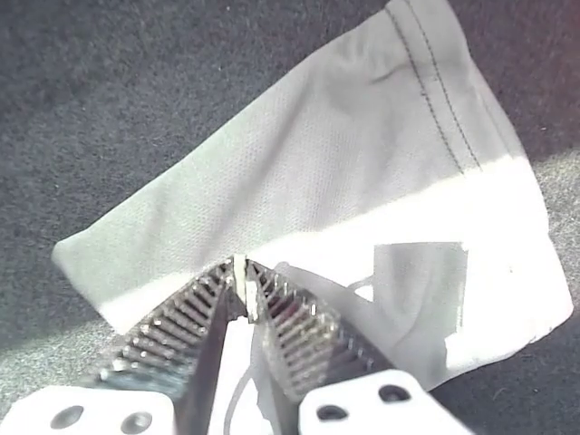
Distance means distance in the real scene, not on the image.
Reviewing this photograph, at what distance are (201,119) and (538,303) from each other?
150mm

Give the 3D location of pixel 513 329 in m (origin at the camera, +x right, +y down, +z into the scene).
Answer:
(0.091, 0.046, 0.162)

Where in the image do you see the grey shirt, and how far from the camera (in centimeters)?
(362,181), 15.6 centimeters

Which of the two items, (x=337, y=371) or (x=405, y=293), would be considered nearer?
(x=337, y=371)

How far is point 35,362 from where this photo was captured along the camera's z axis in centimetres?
17.9

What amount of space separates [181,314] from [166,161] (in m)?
0.08

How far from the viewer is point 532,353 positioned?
0.581ft

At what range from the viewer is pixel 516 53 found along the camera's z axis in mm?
159

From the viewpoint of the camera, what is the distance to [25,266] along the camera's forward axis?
0.568 ft

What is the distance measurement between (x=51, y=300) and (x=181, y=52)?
116 mm

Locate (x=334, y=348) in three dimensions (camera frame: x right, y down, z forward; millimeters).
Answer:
(12, 31, 92)

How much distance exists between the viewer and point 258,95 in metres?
0.16

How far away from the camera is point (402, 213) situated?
15.6 cm

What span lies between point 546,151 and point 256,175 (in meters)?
0.12

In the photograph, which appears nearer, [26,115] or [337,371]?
[337,371]

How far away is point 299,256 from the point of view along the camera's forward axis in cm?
15.8

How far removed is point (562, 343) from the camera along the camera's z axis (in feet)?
0.58

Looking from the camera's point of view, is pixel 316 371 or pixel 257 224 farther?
pixel 257 224
